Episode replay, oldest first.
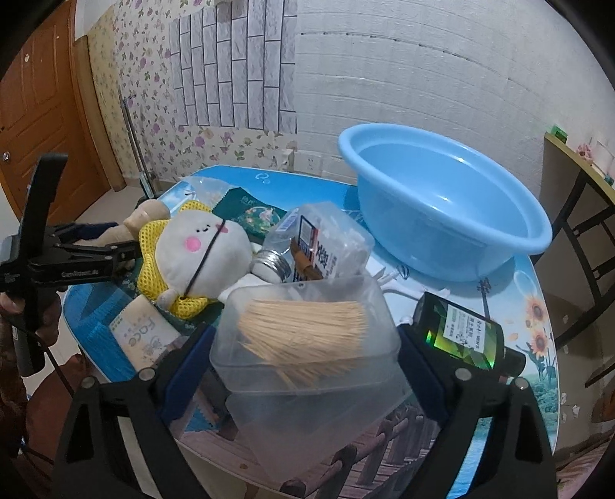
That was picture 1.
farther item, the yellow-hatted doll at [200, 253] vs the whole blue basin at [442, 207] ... The yellow-hatted doll
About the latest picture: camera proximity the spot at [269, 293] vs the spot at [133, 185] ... The spot at [269, 293]
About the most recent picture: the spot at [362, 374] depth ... 10 centimetres
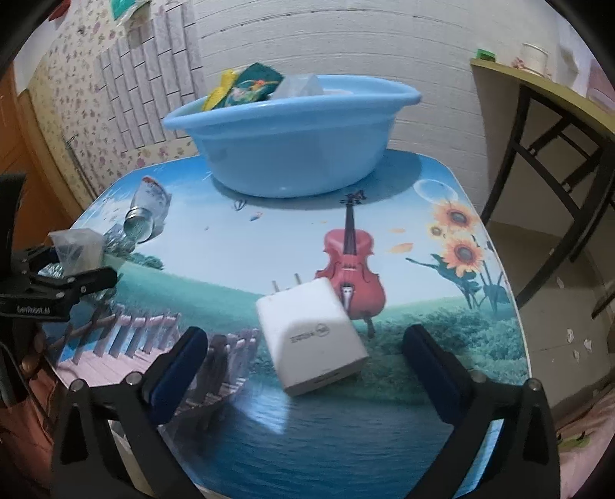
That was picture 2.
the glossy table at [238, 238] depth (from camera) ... 18 centimetres
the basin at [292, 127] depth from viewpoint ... 13 centimetres
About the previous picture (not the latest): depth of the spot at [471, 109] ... 48 centimetres
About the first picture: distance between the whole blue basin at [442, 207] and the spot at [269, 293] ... 12 centimetres
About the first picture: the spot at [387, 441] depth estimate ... 11 centimetres
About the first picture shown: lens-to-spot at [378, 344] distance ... 9 centimetres
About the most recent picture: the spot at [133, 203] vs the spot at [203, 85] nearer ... The spot at [133, 203]
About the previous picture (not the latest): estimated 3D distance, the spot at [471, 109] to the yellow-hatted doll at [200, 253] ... 81 centimetres
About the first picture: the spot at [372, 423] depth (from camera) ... 12 centimetres
